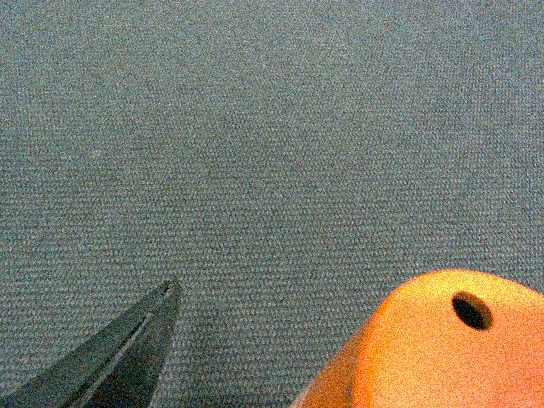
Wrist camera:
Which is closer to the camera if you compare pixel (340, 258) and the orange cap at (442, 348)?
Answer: the orange cap at (442, 348)
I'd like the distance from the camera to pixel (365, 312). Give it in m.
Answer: 0.109 m
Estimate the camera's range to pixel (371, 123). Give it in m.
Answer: 0.141 m
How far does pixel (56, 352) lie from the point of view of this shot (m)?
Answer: 0.101 m
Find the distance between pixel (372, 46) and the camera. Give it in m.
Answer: 0.161 m
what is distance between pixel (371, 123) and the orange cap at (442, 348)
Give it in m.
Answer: 0.108 m
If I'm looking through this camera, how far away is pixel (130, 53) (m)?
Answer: 0.154 m
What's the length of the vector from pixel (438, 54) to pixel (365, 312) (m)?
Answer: 0.129 m
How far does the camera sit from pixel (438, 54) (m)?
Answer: 0.161 m
